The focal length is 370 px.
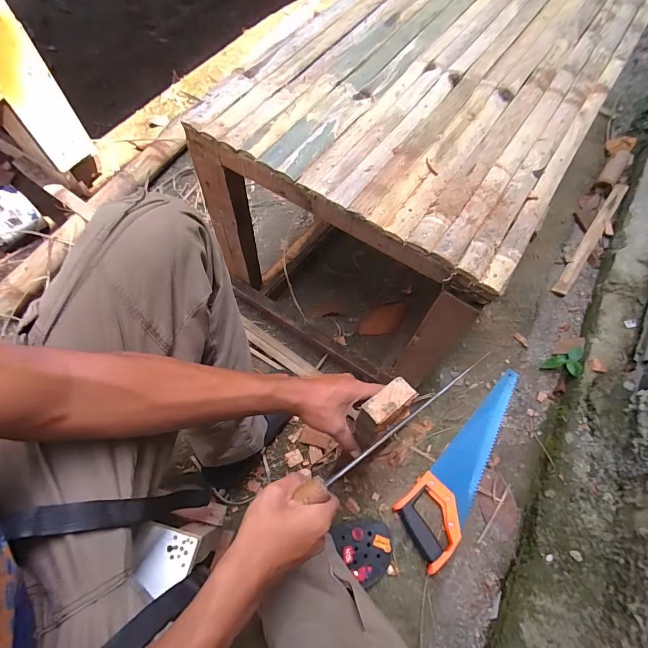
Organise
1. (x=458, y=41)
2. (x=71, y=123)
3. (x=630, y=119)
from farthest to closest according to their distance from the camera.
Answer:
(x=630, y=119)
(x=71, y=123)
(x=458, y=41)

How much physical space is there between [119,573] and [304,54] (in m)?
0.707

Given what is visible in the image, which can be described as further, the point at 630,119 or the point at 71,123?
the point at 630,119

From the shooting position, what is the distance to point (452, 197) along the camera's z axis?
18.07 inches

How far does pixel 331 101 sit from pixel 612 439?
781 millimetres

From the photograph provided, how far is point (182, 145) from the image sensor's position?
103.1cm

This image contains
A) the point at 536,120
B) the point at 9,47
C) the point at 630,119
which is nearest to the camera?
the point at 536,120

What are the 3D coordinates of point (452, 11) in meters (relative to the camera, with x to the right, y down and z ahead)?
(0.231, -0.559, 0.663)

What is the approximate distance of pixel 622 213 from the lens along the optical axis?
1.023 m

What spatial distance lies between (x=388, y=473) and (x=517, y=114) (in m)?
0.645

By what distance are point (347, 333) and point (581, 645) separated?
2.092ft

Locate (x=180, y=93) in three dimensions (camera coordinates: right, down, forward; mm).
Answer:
(-447, -717, 1150)

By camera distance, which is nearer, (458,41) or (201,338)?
(201,338)

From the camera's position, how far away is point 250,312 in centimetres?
85.0

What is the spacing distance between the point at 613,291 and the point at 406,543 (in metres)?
0.752

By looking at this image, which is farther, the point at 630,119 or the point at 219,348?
the point at 630,119

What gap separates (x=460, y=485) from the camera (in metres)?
0.713

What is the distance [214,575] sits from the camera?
321 millimetres

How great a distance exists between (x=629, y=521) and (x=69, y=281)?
2.841ft

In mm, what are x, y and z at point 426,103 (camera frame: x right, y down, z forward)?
(150, -323, 542)

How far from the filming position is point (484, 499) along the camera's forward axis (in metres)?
0.715

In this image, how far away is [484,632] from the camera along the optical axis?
0.625 meters

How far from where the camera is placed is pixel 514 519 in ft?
2.312
